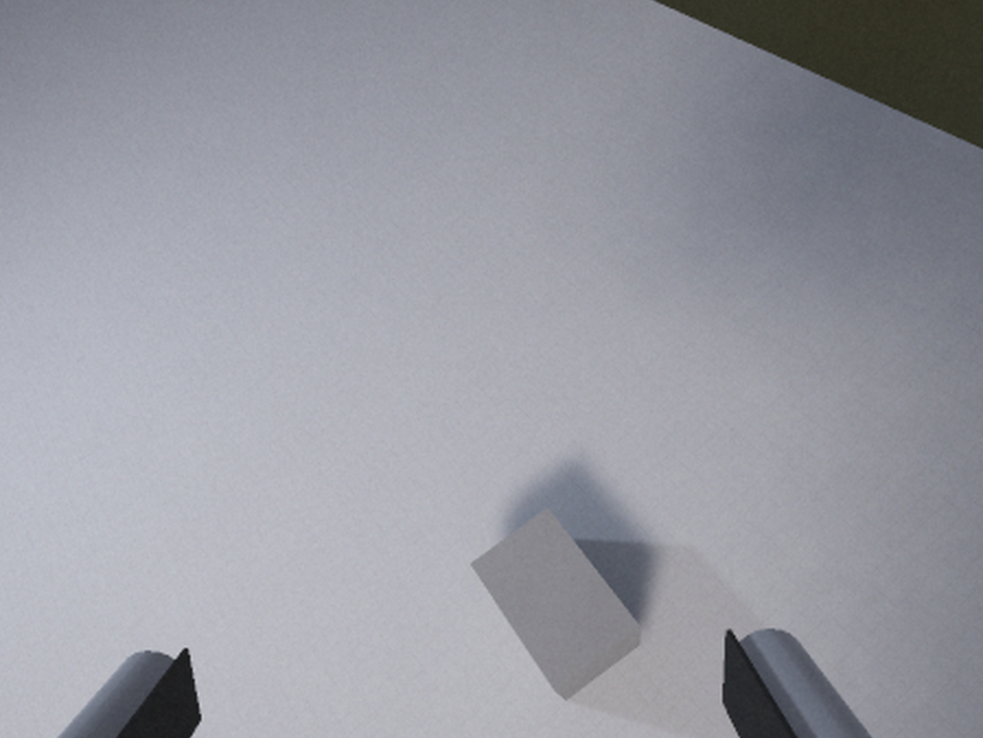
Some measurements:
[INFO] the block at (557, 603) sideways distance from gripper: Right 37 mm.
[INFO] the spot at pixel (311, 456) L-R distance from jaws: Left 116 mm.
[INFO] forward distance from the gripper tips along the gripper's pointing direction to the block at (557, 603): 203 mm.
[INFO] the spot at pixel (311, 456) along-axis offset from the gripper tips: 342 mm.
